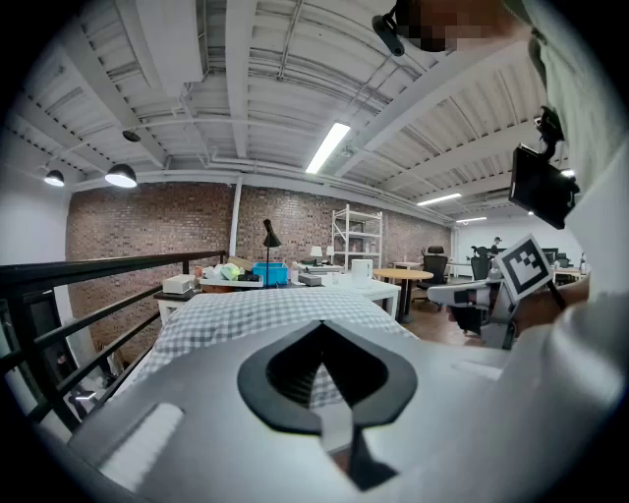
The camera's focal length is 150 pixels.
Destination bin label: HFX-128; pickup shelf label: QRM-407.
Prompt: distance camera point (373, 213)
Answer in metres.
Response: about 3.98m

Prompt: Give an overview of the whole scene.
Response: A wide fisheye view shows an open indoor workspace with a white beamed ceiling, a brick wall, cluttered tables, shelving and office chairs. A gripper fills the foreground over a grey and white checked cloth, and a person with some mounted equipment, including a black and white square marker, is at the right.

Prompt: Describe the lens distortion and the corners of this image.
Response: Strong fisheye curvature with dark corners.

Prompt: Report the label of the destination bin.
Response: HFX-128

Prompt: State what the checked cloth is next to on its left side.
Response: The checked cloth is next to a black metal railing.

